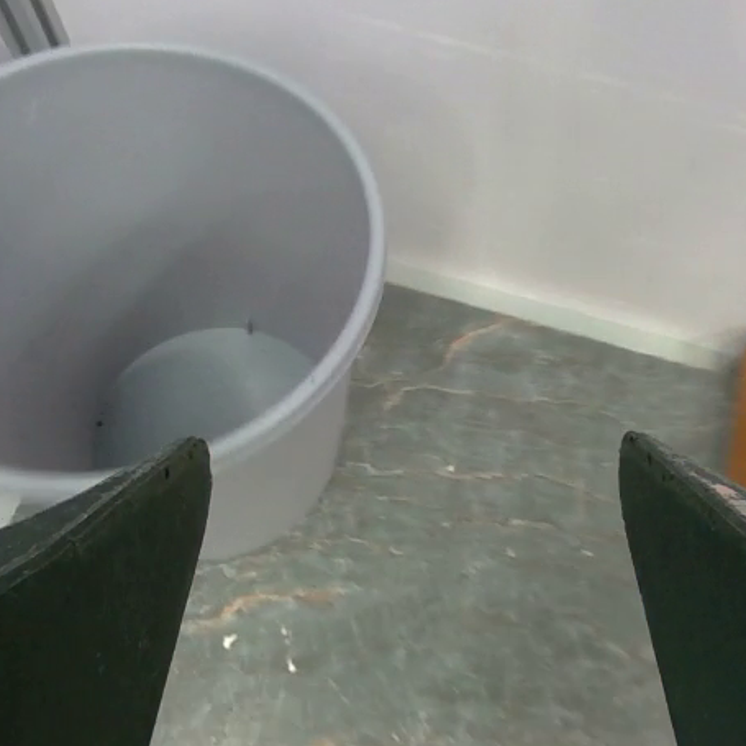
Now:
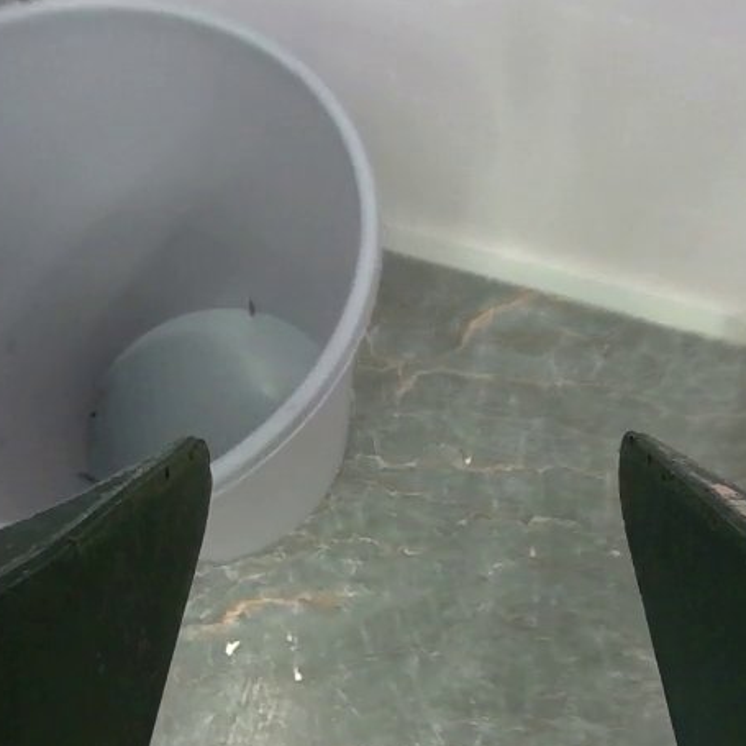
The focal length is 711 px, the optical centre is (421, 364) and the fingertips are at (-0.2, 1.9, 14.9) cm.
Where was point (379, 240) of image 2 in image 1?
[383, 262]
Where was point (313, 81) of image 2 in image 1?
[330, 119]
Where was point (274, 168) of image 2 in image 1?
[285, 196]
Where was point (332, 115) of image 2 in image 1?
[344, 148]
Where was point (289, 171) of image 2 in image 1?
[299, 198]
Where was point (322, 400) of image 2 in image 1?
[315, 402]
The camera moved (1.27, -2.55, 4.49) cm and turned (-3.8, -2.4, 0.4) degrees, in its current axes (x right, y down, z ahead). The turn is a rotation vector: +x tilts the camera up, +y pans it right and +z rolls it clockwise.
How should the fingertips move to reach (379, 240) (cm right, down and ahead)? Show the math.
In image 1: (383, 262)
Lens distortion: small
Without the rotation = (383, 262) rotated by (3.8, 2.4, -0.4) degrees = (412, 214)
Disparity in x = 412 − 379 = 33 px
Pixels from centre = 412 − 421 = -9 px
Depth = (focal length × move right − pixels from centre × move ahead) ÷ disparity = (711 × 1.27 − (-9) × 4.49) ÷ 33 = (902.97 − (-40.41)) ÷ 33 = 943.38 ÷ 33 = 28.6 cm
Right of the camera = (x − centre x) × depth ÷ focal length = (379 − 421) × 28.6 ÷ 711 = -1.7 cm
Down from the camera = (y − centre y) × depth ÷ focal length = (240 − 364) × 28.6 ÷ 711 = -5.0 cm
Offset = (right, down, depth) − fingertips = (-1.7, -5.0, 28.6) − (-0.2, 1.9, 14.9) = (-1.5, -6.9, 13.7) cm
Is that point where the fingertips would close? no
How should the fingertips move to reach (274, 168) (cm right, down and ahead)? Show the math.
In image 1: (285, 196)
Lens distortion: small
Without the rotation = (285, 196) rotated by (3.8, 2.4, -0.4) degrees = (312, 148)
Disparity in x = 312 − 274 = 38 px
Pixels from centre = 312 − 421 = -109 px
Depth = (focal length × move right − pixels from centre × move ahead) ÷ disparity = (711 × 1.27 − (-109) × 4.49) ÷ 38 = (902.97 − (-489.41)) ÷ 38 = 1392.38 ÷ 38 = 36.6 cm
Right of the camera = (x − centre x) × depth ÷ focal length = (274 − 421) × 36.6 ÷ 711 = -7.6 cm
Down from the camera = (y − centre y) × depth ÷ focal length = (168 − 364) × 36.6 ÷ 711 = -10.1 cm
Offset = (right, down, depth) − fingertips = (-7.6, -10.1, 36.6) − (-0.2, 1.9, 14.9) = (-7.4, -12.0, 21.7) cm
Is that point where the fingertips would close? no
